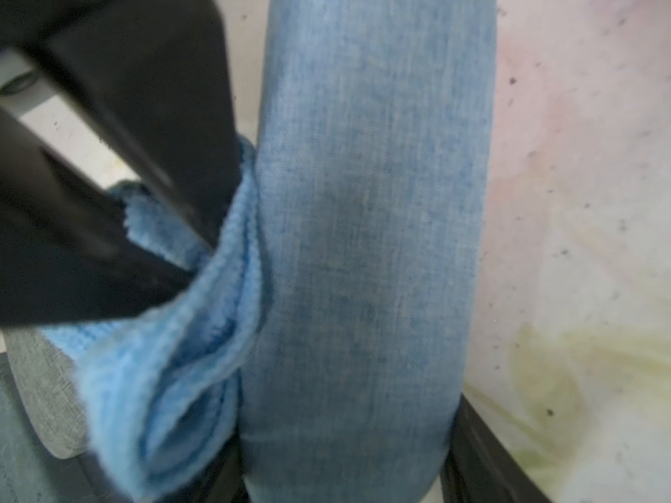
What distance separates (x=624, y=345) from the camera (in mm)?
76

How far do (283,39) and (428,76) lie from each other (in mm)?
34

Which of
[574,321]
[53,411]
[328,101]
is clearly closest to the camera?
[328,101]

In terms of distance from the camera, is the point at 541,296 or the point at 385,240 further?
the point at 541,296

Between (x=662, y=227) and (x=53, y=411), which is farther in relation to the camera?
(x=53, y=411)

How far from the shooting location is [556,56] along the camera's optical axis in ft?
0.270

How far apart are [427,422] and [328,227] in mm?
52

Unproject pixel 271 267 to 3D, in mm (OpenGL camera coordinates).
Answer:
(-14, -3, -63)

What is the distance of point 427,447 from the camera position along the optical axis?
0.072 m

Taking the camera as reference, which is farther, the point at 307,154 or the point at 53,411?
the point at 53,411

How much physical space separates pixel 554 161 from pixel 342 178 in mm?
70

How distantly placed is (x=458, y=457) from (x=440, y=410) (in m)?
0.018

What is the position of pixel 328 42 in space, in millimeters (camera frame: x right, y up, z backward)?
(-2, 43, -62)

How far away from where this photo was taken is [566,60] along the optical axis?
8.1cm

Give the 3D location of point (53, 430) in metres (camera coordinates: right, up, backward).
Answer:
(-0.149, -0.089, -0.158)

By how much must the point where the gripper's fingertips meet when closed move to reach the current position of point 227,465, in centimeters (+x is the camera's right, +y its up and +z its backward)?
(-3.1, -0.1, 2.4)

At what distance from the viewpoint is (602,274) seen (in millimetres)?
78

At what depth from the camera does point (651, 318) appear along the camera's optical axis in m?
0.074

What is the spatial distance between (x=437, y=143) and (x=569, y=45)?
0.062 metres

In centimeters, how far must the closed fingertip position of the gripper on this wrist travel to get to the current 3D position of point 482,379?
4.6

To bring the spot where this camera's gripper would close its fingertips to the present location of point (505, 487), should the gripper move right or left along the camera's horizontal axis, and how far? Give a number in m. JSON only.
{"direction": "right", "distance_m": 0.034}

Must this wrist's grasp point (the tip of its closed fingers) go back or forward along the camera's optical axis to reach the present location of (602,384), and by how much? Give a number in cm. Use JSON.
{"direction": "back", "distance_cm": 1.8}

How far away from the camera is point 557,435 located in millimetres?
84

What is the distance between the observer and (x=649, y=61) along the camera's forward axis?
0.073 metres

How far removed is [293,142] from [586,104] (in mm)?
87

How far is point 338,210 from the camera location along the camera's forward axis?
62 millimetres

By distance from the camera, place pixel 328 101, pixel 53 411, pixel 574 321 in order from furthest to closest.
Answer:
pixel 53 411 → pixel 574 321 → pixel 328 101
